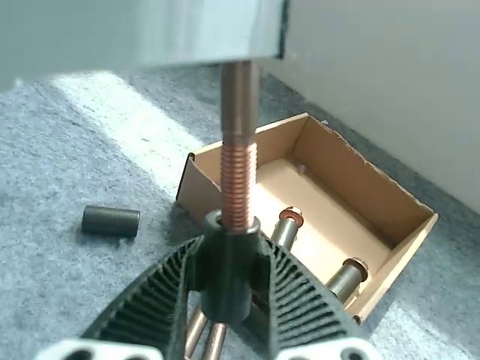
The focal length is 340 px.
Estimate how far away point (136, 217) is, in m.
0.226
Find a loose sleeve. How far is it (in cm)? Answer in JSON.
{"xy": [112, 220], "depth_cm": 22.1}
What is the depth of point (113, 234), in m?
0.225
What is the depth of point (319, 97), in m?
0.477
